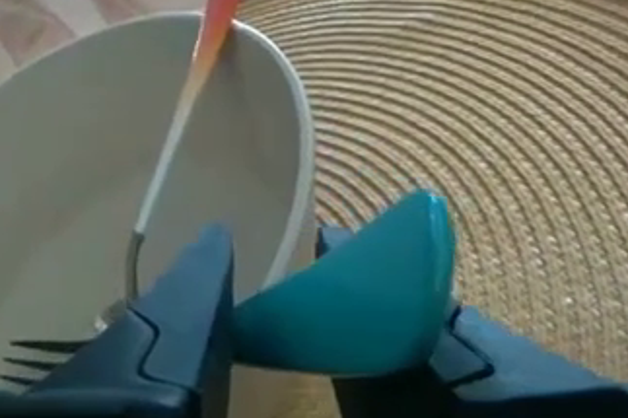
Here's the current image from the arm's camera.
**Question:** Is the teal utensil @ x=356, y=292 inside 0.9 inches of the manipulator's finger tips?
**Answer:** No

